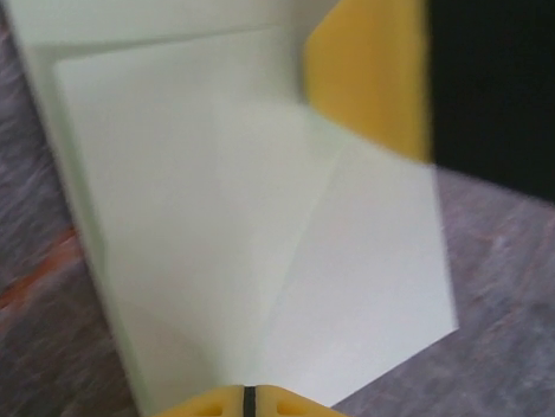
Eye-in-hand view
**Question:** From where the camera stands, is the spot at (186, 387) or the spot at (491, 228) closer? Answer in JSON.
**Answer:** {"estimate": "spot at (186, 387)"}

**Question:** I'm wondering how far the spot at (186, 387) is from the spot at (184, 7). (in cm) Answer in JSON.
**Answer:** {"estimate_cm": 7.9}

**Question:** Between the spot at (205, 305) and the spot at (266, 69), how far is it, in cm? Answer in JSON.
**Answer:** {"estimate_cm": 5.3}

